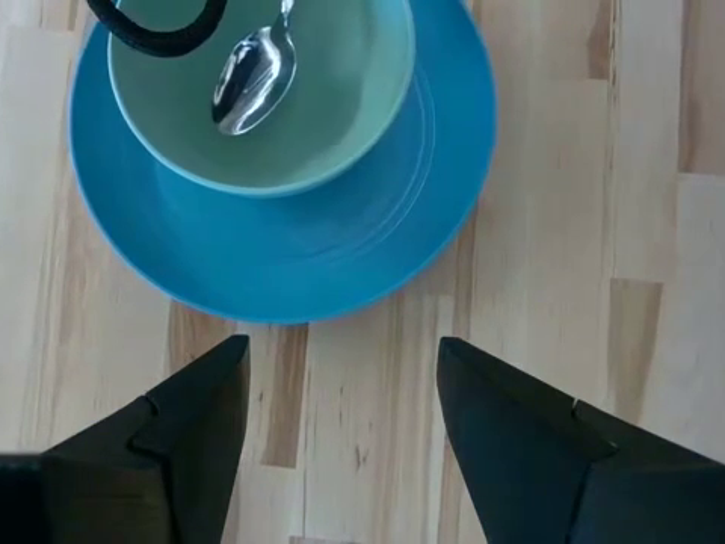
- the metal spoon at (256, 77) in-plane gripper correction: left by 41 mm and up by 67 mm
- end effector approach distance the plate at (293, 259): 188 mm
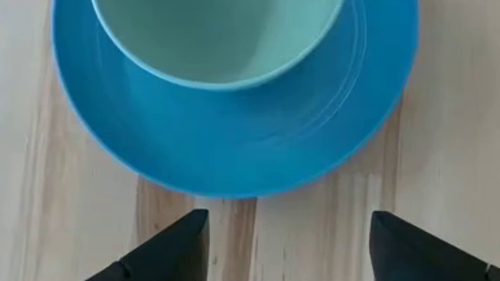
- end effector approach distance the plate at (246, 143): 188 mm
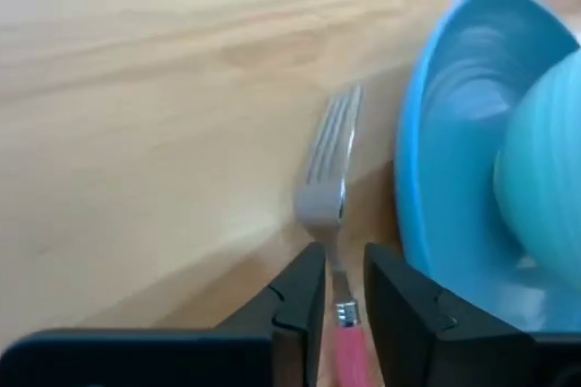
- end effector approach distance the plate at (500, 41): 141 mm
